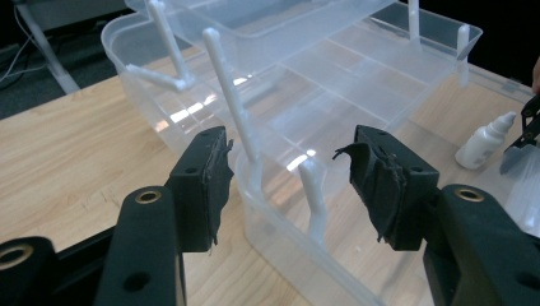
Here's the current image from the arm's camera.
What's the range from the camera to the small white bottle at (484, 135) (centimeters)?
32.5 cm
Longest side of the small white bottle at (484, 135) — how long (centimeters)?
8.6 cm
